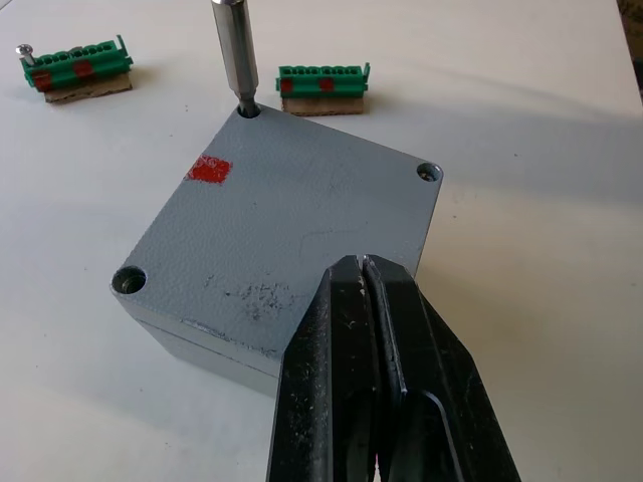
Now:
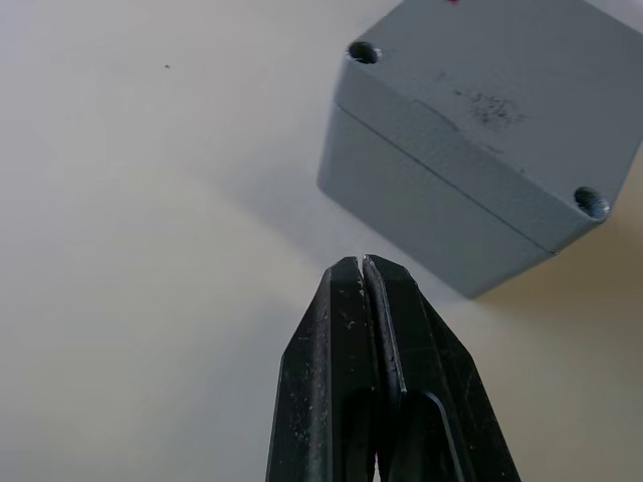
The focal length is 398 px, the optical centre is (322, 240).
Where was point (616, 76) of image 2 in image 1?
[386, 210]
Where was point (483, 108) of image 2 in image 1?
[254, 303]
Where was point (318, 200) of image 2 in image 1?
[172, 369]
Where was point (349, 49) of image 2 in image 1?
[113, 281]
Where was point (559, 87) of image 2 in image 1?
[330, 246]
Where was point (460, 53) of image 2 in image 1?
[228, 242]
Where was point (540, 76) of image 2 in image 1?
[310, 240]
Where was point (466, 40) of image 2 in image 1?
[234, 223]
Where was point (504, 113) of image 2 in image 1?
[276, 301]
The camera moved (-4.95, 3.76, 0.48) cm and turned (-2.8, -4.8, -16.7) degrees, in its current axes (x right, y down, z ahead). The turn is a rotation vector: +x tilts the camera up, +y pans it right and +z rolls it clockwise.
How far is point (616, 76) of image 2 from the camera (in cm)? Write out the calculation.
In image 1: (386, 210)
Lens distortion: small
With the camera's turn undone = (386, 210) rotated by (2.8, 4.8, 16.7) degrees = (430, 215)
Disparity in x = 430 - 616 = -186 px
Pixels from centre = 430 - 322 = 108 px
Depth = (focal length × move right - pixels from centre × move ahead) / disparity = (398 × (-4.95) - 108 × 0.48) / (-186) = (-1970.1 - 51.84) / (-186) = -2021.94 / (-186) = 10.9 cm
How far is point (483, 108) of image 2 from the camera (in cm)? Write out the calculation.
In image 1: (254, 303)
Lens distortion: small
With the camera's turn undone = (254, 303) rotated by (2.8, 4.8, 16.7) degrees = (276, 266)
Disparity in x = 276 - 483 = -207 px
Pixels from centre = 276 - 322 = -46 px
Depth = (focal length × move right - pixels from centre × move ahead) / disparity = (398 × (-4.95) - (-46) × 0.48) / (-207) = (-1970.1 - (-22.08)) / (-207) = -1948.02 / (-207) = 9.4 cm
